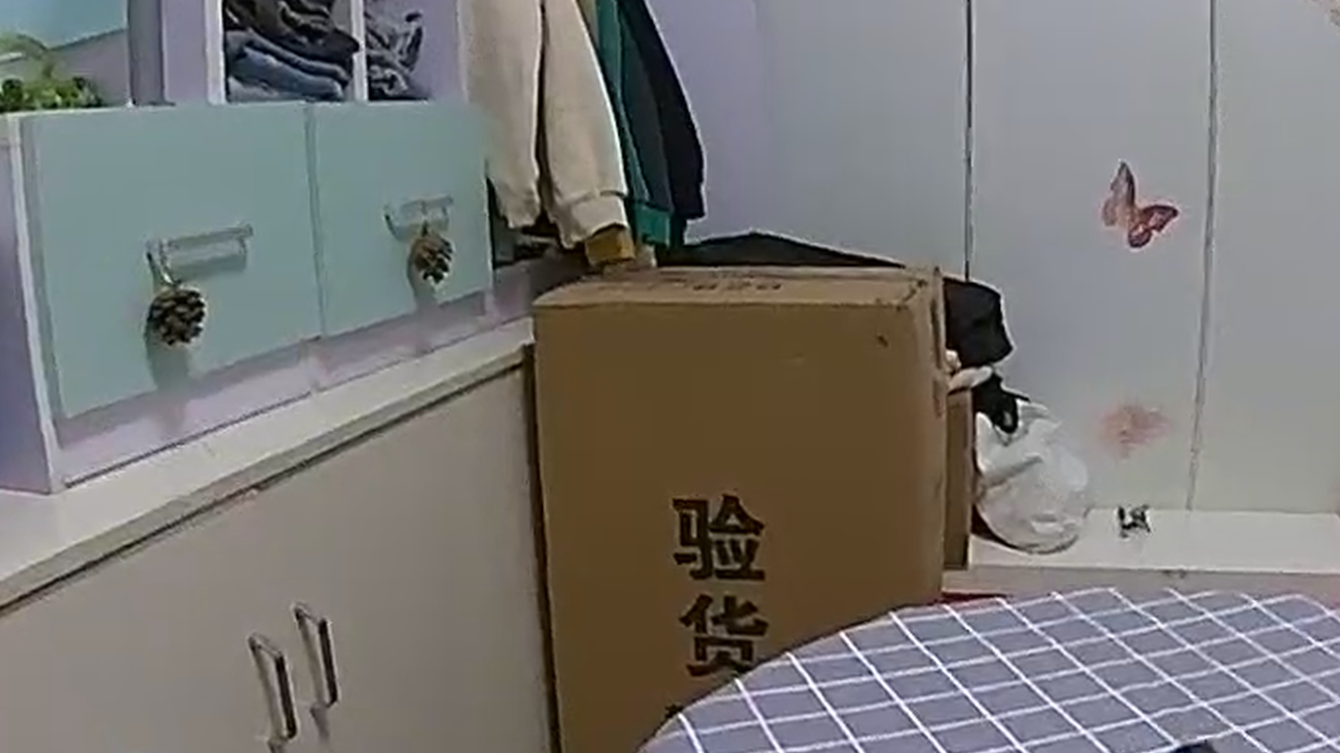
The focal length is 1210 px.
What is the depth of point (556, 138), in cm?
149.7
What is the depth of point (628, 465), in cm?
137.9
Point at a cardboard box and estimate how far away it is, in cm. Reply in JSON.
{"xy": [736, 438], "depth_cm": 133.5}
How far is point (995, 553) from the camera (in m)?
1.720
